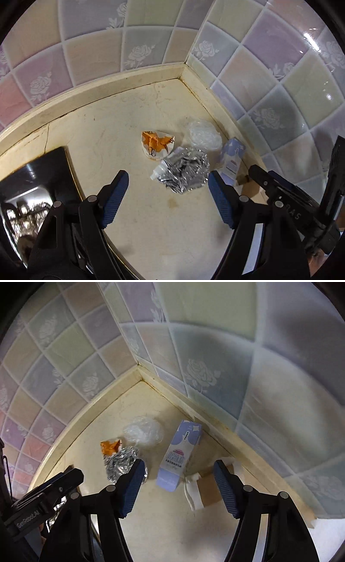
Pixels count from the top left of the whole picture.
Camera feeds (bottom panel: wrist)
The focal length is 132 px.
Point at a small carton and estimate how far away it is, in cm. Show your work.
Pixel: (181, 454)
Edges: (167, 450), (189, 459)
Size in the image = sqrt((189 - 167)^2 + (459 - 450)^2) = 24 px
Physical size ≈ 3.5 cm
Depth = focal length * physical size / size in the image = 132 * 3.5 / 24 = 19.2 cm
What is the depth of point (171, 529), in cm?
17.4
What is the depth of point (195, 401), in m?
0.21
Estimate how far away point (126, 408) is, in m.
0.30
